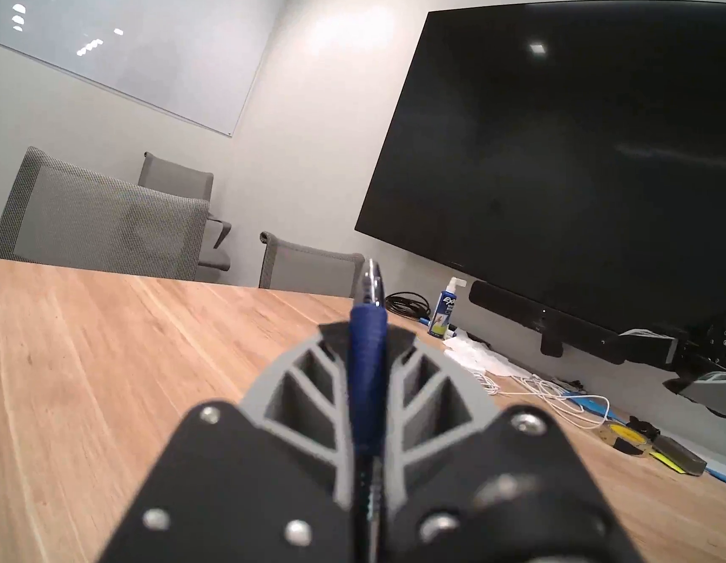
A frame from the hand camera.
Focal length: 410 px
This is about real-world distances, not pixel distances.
what is distance between the spot at pixel column 209, row 330 and the spot at pixel column 428, row 40
Answer:
about 138.2 centimeters
Need depth of the spot at pixel column 558, row 398 from the camera.
Answer:
about 101.1 centimeters
Where along the depth axis is the slim blue pen located at column 367, row 359, counting from the camera?
Answer:
about 10.8 centimeters
Judge whether the spot at pixel column 209, row 330 lies more than 40 centimeters away from the camera. Reply YES or NO.
Answer:
YES
